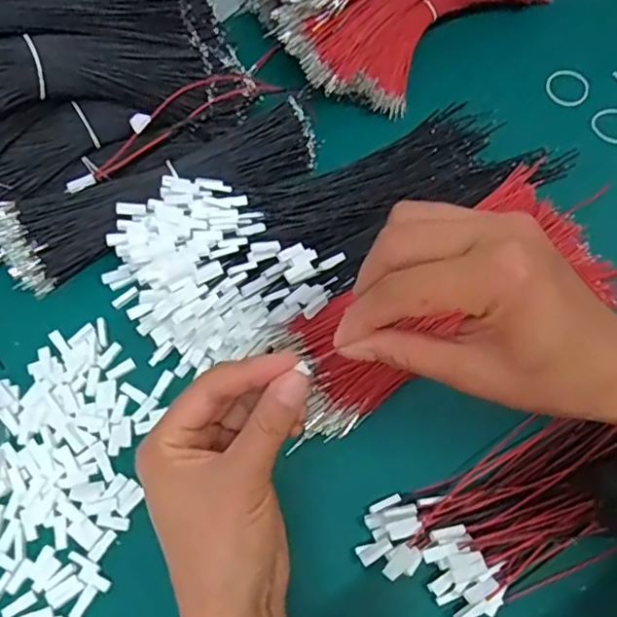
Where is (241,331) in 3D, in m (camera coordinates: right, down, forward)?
(-0.043, 0.015, 0.399)

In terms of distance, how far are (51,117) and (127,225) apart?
0.10 metres

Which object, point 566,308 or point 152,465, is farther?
point 152,465

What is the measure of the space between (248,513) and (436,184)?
288 mm

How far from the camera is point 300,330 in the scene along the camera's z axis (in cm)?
40.5

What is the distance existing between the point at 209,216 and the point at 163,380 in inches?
4.48

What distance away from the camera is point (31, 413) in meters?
0.40

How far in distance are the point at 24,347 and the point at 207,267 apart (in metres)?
0.14

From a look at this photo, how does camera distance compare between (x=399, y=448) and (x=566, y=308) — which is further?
(x=399, y=448)

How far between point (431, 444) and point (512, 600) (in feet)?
0.31

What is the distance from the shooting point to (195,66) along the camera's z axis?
1.451ft

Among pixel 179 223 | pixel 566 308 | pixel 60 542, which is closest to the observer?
pixel 566 308

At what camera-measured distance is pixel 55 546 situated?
36.9cm

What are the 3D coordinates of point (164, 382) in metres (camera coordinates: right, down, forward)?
(-0.095, 0.049, 0.410)

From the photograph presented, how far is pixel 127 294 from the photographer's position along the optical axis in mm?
437

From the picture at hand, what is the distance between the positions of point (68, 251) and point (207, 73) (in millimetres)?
161

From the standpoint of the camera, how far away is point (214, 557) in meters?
0.26

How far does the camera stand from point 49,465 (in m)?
0.39

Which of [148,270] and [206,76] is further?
[206,76]

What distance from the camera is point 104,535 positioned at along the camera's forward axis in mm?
371

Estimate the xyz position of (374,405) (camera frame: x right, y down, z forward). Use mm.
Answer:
(42, 61, 392)

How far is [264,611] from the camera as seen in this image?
0.28 meters

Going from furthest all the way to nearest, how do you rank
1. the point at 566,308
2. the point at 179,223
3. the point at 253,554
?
the point at 179,223 > the point at 253,554 > the point at 566,308
